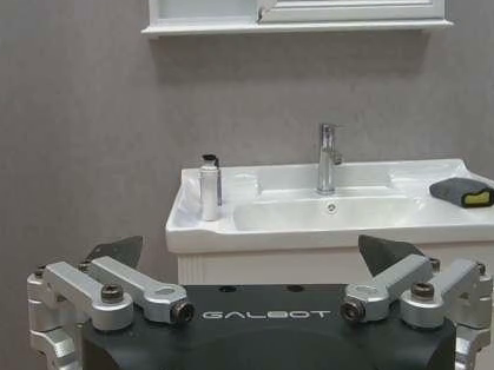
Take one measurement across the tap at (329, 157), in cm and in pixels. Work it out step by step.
Physical size ~ 19.4 cm
Edge pixels: (328, 195), (331, 124)
Size in the image = sqrt((331 - 328)**2 + (195 - 124)**2) = 71 px
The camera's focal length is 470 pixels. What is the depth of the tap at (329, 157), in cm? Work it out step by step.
Depth = focal length * physical size / size in the image = 470 * 19.4 / 71 = 128.4 cm
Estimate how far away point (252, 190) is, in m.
1.260
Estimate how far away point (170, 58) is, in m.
1.276
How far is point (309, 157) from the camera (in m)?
1.321
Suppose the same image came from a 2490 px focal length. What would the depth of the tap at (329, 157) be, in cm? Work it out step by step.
Depth = focal length * physical size / size in the image = 2490 * 19.4 / 71 = 680.4 cm
